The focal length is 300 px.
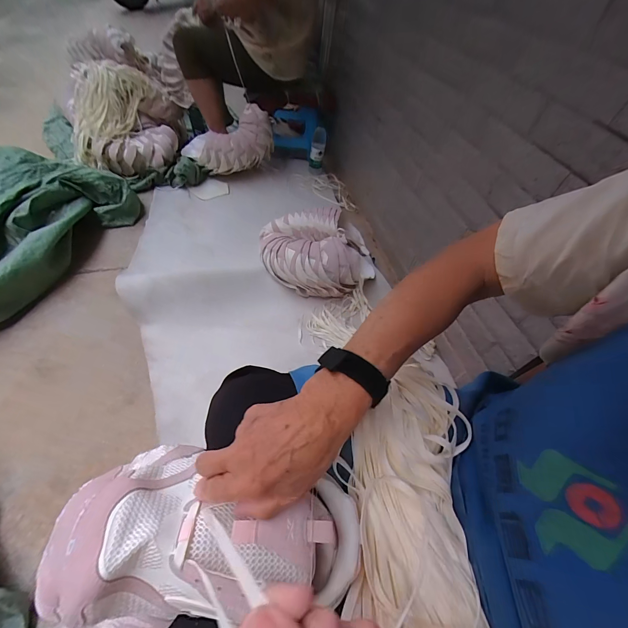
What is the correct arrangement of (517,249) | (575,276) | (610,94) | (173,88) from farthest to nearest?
(173,88), (610,94), (517,249), (575,276)

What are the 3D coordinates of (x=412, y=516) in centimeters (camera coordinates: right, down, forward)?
(9.1, 18.7, 28.1)

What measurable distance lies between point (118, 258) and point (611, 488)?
129.4 cm

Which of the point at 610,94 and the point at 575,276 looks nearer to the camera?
the point at 575,276

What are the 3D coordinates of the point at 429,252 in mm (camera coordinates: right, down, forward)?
(355, -190, 933)

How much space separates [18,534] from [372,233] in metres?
1.30

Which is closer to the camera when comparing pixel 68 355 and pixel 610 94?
pixel 610 94

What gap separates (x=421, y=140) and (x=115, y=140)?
4.151 ft

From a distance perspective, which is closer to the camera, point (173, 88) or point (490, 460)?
point (490, 460)

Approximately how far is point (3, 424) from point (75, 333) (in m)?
0.26

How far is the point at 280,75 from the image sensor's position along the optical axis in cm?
126.8

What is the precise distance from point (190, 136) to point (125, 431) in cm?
157.4

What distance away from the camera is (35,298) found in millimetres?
891

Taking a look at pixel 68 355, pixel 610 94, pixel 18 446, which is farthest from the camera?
pixel 68 355

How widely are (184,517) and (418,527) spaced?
0.21m

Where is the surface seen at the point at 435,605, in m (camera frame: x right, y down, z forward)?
(0.100, 0.240, 0.250)

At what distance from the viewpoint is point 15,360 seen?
32.08 inches

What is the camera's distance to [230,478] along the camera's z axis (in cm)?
23.7

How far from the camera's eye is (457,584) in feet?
0.85

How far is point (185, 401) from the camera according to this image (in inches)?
29.92

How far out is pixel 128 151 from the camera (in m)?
1.29

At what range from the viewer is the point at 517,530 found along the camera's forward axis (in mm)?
226

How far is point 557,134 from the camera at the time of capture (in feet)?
1.67
